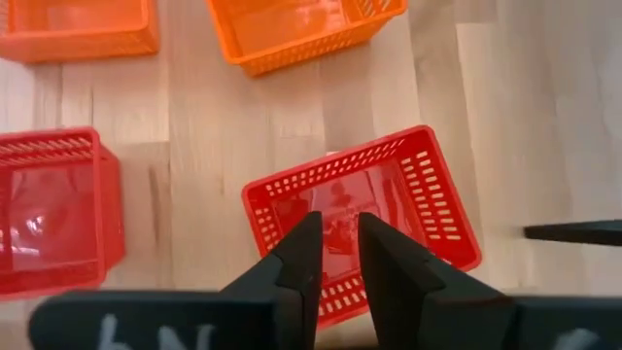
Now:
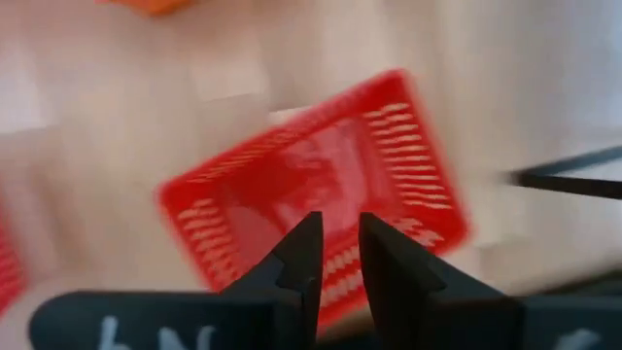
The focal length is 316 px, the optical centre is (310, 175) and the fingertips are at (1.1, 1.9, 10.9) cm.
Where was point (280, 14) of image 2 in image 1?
[341, 85]
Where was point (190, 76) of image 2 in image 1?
[272, 121]
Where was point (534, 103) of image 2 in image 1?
[541, 172]
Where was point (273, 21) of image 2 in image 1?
[336, 90]
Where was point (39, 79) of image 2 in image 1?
[171, 110]
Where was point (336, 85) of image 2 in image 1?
[378, 135]
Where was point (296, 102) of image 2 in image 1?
[347, 146]
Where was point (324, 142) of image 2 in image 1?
[366, 179]
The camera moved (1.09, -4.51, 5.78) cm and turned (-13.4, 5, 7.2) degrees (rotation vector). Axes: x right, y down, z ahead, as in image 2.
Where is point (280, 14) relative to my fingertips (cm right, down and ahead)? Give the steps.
In image 1: (341, 85)
Lens distortion: small
Corrected for the turn = (341, 85) rotated by (13.4, -5, -7.2) degrees = (297, -4)
Shift in y = -4 - 14 = -18 px
Pixels from centre = -4 - 175 = -179 px
Depth = (focal length × move down - pixels from centre × move ahead) / shift = (316 × (-4.51) - (-179) × 5.78) / (-18) = (-1425.16 - (-1034.62)) / (-18) = -390.54 / (-18) = 21.7 cm
Right of the camera = (x - centre x) × depth / focal length = (280 - 310) × 21.7 / 316 = -2.1 cm
Down from the camera = (y - centre y) × depth / focal length = (14 - 175) × 21.7 / 316 = -11.1 cm
Offset = (right, down, depth) - fingertips = (-2.1, -11.1, 21.7) - (1.1, 1.9, 10.9) = (-3.2, -13.0, 10.8) cm
Would the fingertips close on that exact spot? no
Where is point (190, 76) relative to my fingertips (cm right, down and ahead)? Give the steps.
In image 1: (272, 121)
Lens distortion: small
Corrected for the turn = (272, 121) rotated by (13.4, -5, -7.2) degrees = (228, 46)
Shift in x = 228 - 190 = 38 px
Pixels from centre = 228 - 310 = -82 px
Depth = (focal length × move right - pixels from centre × move ahead) / shift = (316 × 1.09 - (-82) × 5.78) / 38 = (344.44 - (-473.96)) / 38 = 818.4 / 38 = 21.5 cm
Right of the camera = (x - centre x) × depth / focal length = (190 - 310) × 21.5 / 316 = -8.2 cm
Down from the camera = (y - centre y) × depth / focal length = (76 - 175) × 21.5 / 316 = -6.7 cm
Offset = (right, down, depth) - fingertips = (-8.2, -6.7, 21.5) - (1.1, 1.9, 10.9) = (-9.3, -8.6, 10.6) cm
Would the fingertips close on that exact spot? no
